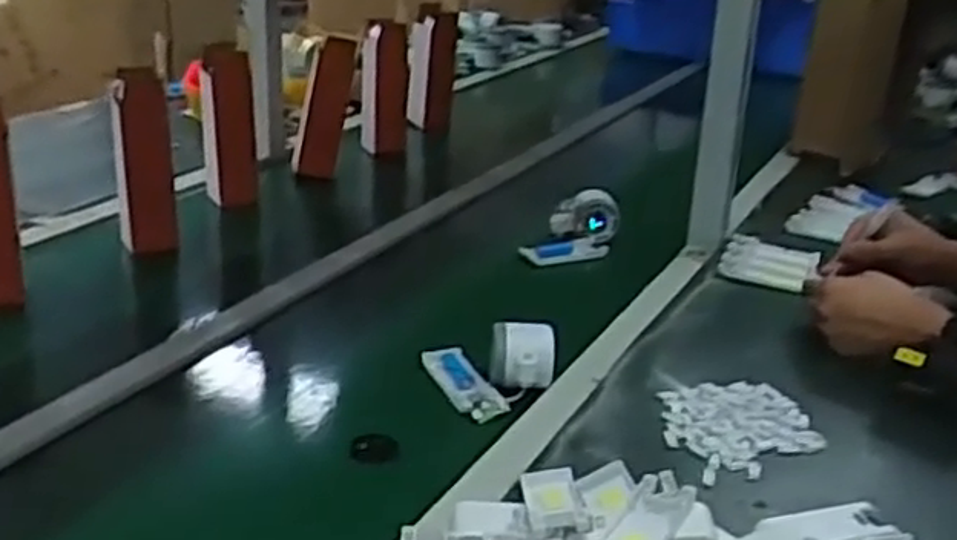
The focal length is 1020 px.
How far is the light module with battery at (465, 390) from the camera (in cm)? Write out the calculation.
Endpoints: (433, 350), (493, 418)
Physical span: about 8.2 cm
Span in pixels = sqrt((493 - 433)^2 + (418 - 350)^2) = 91 px
Depth = focal length * physical span / span in pixels = 1020 * 8.2 / 91 = 91.9 cm
